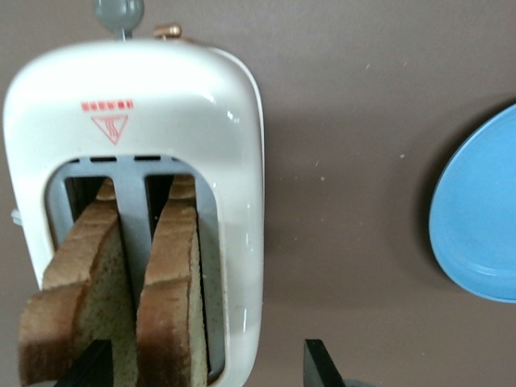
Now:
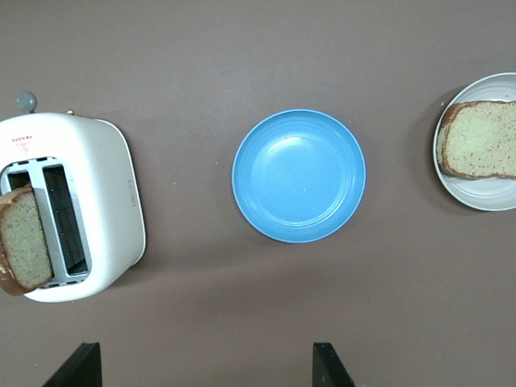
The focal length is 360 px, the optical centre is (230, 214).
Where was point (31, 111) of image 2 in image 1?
[128, 33]
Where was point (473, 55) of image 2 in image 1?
out of view
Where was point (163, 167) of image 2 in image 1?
[310, 148]
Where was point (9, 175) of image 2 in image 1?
[68, 180]
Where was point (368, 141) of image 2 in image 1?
out of view
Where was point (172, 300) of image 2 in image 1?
[278, 340]
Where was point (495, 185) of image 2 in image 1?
out of view
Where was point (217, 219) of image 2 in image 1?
[376, 243]
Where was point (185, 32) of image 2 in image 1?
out of view
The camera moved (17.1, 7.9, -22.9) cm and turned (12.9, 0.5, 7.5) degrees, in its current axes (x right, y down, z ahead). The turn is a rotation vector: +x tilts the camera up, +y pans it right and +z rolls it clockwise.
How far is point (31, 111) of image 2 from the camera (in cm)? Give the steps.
In image 1: (128, 33)
Lens distortion: small
Without the rotation = (128, 33) rotated by (-12.9, -0.5, -7.5) degrees = (116, 139)
Parallax in x = 116 − 31 = 85 px
Pixels from centre = 116 − 230 = -114 px
Depth = (focal length × move right − pixels from centre × move ahead) ÷ parallax = (360 × 17.1 − (-114) × (-22.9)) ÷ 85 = (6156 − 2610.6) ÷ 85 = 3545.4 ÷ 85 = 41.7 cm
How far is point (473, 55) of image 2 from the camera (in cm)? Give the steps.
In image 1: out of view, so can't triangulate
Depth ≈ 52.4 cm
